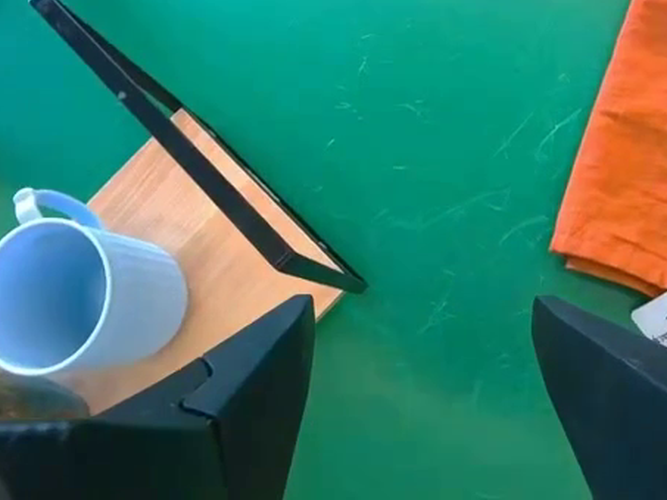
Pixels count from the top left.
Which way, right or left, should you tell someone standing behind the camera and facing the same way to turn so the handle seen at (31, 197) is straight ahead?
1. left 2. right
1
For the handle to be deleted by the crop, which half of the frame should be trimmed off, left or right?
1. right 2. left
2
